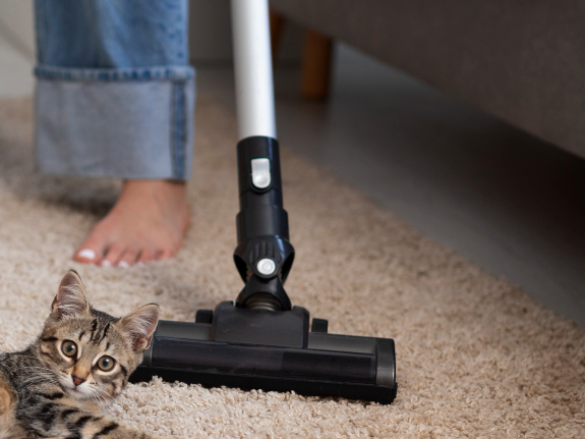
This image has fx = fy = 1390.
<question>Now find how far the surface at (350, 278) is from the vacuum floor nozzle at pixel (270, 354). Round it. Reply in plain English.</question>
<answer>The straight-line distance between the vacuum floor nozzle at pixel (270, 354) and the surface at (350, 278) is 1 foot.</answer>
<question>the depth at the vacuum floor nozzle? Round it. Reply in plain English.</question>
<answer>Seen from the camera, the vacuum floor nozzle lies at a depth of 4 feet.</answer>
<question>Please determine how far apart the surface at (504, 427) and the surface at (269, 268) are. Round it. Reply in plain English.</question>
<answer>The straight-line distance between the surface at (504, 427) and the surface at (269, 268) is 1 foot.</answer>
